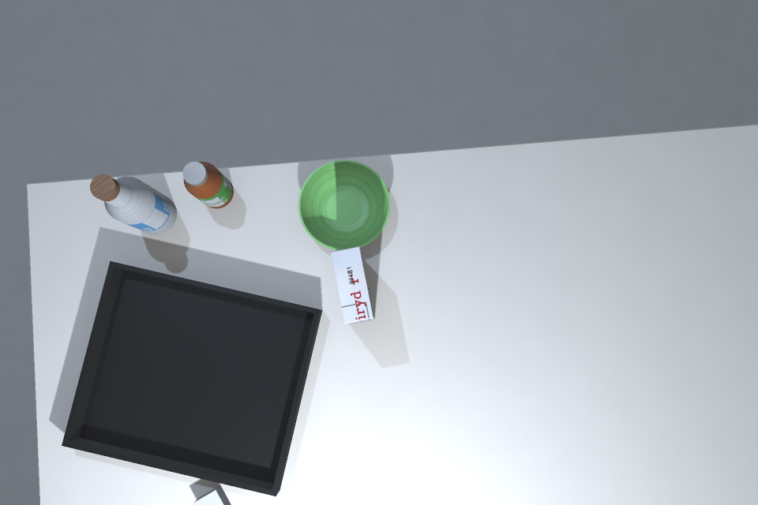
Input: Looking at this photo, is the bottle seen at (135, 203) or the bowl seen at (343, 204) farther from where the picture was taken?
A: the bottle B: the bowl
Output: B: the bowl
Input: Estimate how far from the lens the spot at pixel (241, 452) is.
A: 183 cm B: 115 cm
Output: B: 115 cm
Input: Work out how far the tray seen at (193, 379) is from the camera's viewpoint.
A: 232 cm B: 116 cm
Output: B: 116 cm
